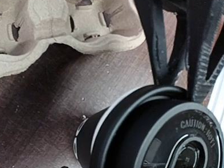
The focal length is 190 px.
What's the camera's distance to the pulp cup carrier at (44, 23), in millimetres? Approx. 155 millimetres.
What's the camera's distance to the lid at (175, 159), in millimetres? Approx. 84 millimetres.
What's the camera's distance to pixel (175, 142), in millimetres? Approx. 85 millimetres.
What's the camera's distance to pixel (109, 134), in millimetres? Approx. 81 millimetres.
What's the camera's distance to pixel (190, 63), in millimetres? Approx. 93 millimetres.
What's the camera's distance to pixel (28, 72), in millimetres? Approx. 180 millimetres.
